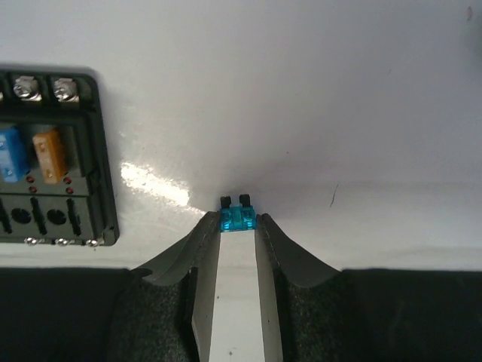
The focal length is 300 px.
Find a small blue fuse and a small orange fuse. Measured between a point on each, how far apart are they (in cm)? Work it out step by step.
Small blue fuse: at (13, 164), depth: about 11.4 cm
Small orange fuse: at (49, 148), depth: about 11.1 cm
Difference in the image plane: about 1.7 cm
Depth difference = 11.4 - 11.1 = 0.3 cm
Total distance = sqrt(difference in the image plane^2 + depth difference^2) = sqrt(1.7^2 + 0.3^2) = 1.7 cm
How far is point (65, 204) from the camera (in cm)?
12.9
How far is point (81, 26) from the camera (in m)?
0.117
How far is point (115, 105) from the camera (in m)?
0.131
